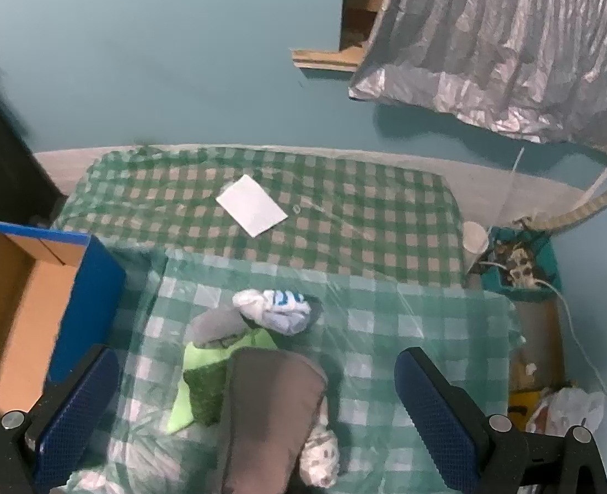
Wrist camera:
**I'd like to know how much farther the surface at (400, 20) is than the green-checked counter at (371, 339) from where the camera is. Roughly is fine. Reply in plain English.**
The distance from the camera to the surface at (400, 20) minus the distance to the green-checked counter at (371, 339) comes out to 13 cm.

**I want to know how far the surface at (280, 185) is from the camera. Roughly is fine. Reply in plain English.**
Measured from the camera, the surface at (280, 185) is 95 cm away.

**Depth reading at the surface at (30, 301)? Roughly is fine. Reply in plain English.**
The surface at (30, 301) sits 42 cm from the camera.

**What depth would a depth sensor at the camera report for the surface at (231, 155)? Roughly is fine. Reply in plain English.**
The estimated depth of the surface at (231, 155) from the camera is 97 cm.

